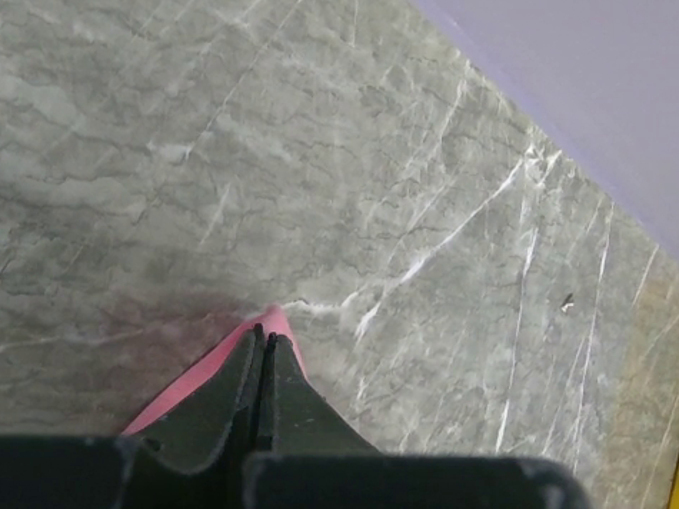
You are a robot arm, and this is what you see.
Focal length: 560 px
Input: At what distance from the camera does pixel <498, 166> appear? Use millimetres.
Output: Its depth is about 337 millimetres.
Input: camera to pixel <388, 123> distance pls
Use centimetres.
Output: 27.5 centimetres.
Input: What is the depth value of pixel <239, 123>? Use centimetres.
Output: It's roughly 22.0 centimetres from the lens.
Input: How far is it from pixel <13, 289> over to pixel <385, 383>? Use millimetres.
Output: Looks like 179 millimetres.
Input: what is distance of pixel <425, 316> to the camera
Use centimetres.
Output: About 30.0 centimetres from the camera.
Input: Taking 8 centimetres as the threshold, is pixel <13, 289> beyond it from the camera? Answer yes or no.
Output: Yes.
